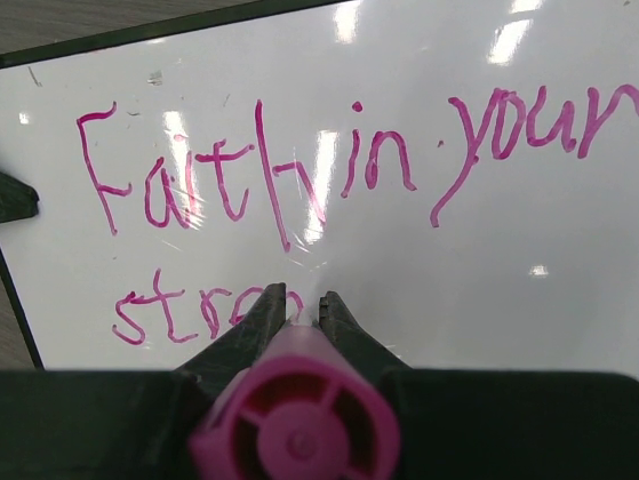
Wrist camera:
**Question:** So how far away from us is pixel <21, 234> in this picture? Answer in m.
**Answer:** 0.217 m

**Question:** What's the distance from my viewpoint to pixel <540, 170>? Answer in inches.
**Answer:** 6.1 in

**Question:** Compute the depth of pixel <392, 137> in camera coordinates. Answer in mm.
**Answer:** 162 mm

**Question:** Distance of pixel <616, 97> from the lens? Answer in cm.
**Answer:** 14.2 cm

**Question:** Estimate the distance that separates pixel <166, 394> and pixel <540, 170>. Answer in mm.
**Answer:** 151 mm

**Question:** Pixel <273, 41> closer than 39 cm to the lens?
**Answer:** yes

